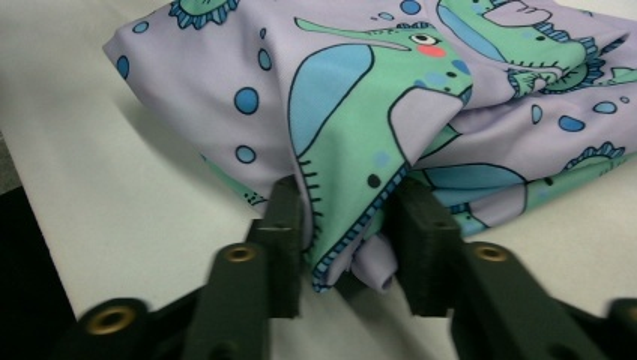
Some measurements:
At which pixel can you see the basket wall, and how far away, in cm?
not in frame

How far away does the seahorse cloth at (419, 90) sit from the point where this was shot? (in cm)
7.3

